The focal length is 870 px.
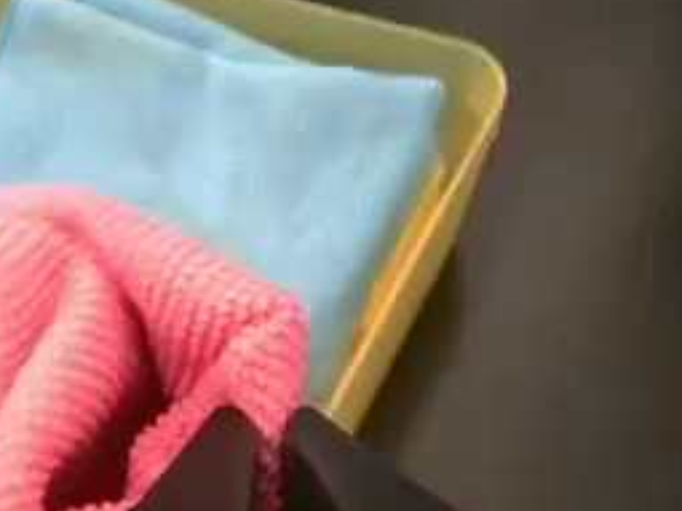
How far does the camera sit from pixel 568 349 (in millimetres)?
277

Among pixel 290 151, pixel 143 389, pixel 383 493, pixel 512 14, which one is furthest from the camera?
pixel 512 14

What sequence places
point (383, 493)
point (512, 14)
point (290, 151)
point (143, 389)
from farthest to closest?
point (512, 14) → point (290, 151) → point (143, 389) → point (383, 493)

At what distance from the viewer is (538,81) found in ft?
1.099

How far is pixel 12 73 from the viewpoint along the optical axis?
27.1cm

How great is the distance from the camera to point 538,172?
0.313 metres

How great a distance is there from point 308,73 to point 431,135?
0.043 meters

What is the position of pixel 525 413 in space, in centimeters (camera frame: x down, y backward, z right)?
(4.7, -26.7, 5.3)

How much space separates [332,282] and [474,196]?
0.302ft

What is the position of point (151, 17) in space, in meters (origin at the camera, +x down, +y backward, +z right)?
(-0.078, -0.280, -0.062)

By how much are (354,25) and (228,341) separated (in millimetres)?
174

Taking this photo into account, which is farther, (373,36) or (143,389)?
(373,36)

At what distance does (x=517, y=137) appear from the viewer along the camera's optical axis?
0.322 metres

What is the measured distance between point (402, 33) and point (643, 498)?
5.82 inches

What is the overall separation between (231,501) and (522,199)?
245 millimetres

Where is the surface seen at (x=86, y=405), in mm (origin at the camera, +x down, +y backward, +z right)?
(21, -114, -35)

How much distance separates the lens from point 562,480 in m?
0.255

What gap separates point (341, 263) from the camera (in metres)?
0.236

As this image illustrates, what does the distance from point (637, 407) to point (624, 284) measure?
1.62 inches

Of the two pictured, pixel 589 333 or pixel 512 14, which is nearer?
pixel 589 333

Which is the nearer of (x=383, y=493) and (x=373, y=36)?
(x=383, y=493)

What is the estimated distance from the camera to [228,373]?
0.368 ft

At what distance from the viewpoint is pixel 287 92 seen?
0.258m
